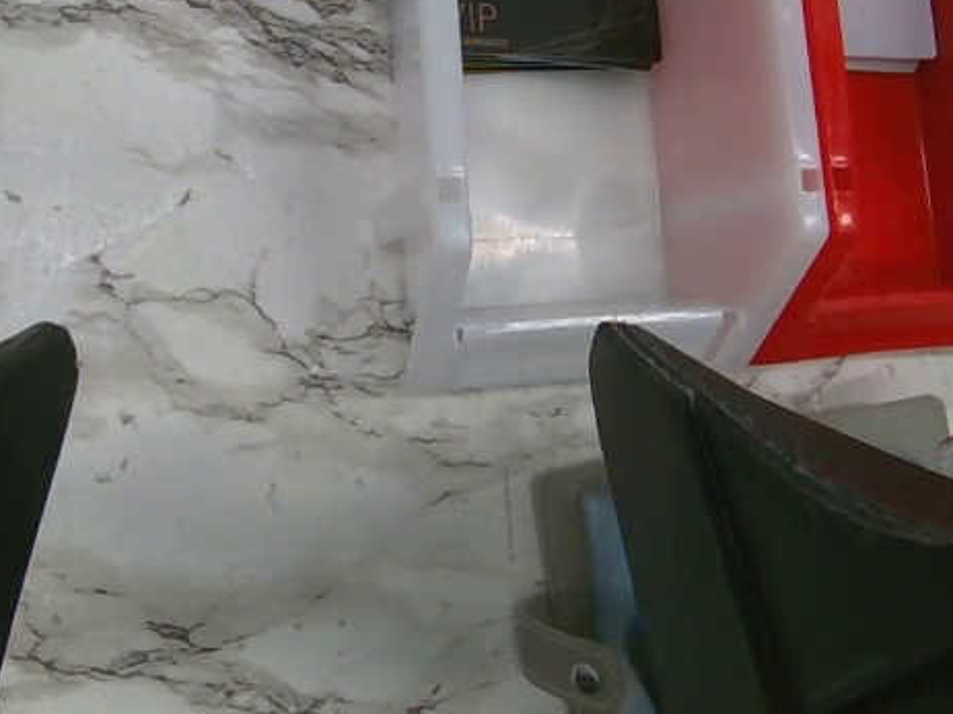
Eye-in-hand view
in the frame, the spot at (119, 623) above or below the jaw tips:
below
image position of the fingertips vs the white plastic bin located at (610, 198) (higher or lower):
lower
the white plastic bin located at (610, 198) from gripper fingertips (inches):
8.2
